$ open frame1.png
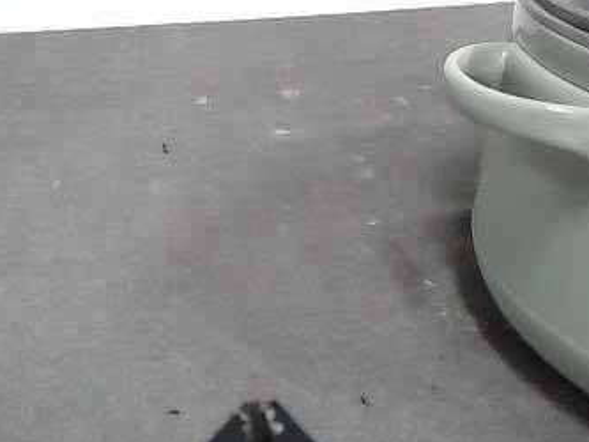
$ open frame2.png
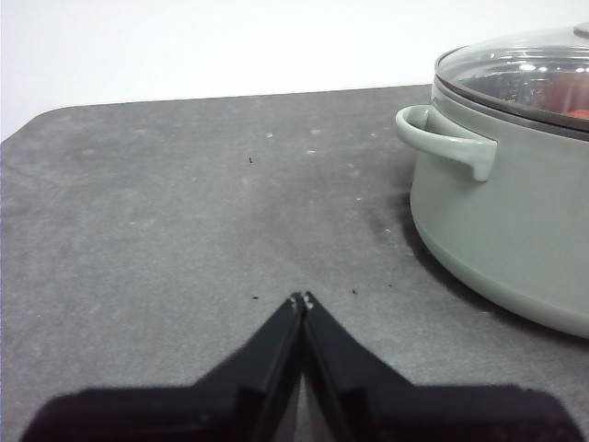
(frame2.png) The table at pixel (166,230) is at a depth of 0.389 m.
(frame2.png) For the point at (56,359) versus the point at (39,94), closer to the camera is the point at (56,359).
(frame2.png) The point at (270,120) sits 0.638 m from the camera.
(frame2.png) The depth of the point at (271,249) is 0.360 m.
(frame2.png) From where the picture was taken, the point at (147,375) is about 0.255 m away.
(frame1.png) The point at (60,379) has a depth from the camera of 0.322 m.
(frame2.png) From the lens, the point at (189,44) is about 0.706 m away.
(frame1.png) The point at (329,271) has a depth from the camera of 0.391 m.
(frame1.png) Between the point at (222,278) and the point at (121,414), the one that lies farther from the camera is the point at (222,278).
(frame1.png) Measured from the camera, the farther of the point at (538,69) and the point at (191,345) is the point at (191,345).
